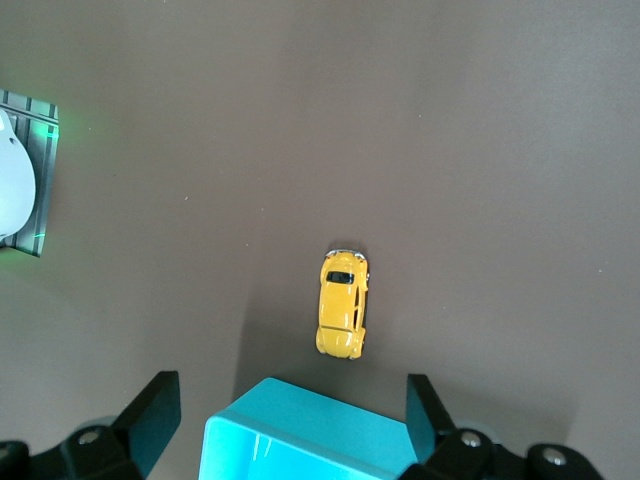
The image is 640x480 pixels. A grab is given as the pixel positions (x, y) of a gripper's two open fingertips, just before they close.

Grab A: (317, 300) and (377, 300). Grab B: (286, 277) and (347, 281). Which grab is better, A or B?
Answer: A

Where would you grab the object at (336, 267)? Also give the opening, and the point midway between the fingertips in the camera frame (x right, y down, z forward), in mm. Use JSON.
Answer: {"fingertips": [[315, 298], [375, 308]], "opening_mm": 61, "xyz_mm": [22, 62, 386]}

